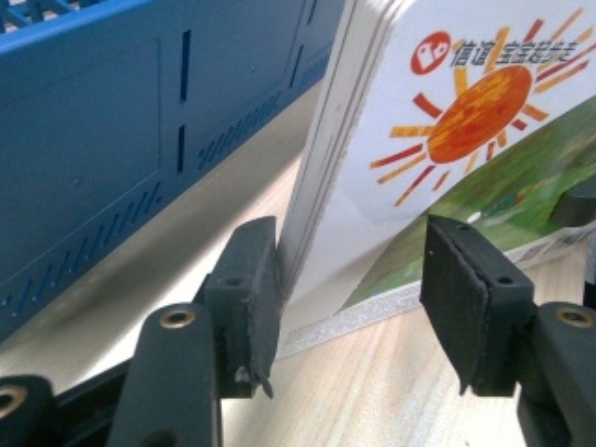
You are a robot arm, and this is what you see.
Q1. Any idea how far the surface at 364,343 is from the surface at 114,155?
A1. 11.0 centimetres

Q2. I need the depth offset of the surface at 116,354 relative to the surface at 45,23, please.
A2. 5.4 centimetres

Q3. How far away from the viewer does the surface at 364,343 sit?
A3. 15.7 centimetres

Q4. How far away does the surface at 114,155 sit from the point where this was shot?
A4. 11.8 centimetres

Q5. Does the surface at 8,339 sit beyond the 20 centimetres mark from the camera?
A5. no

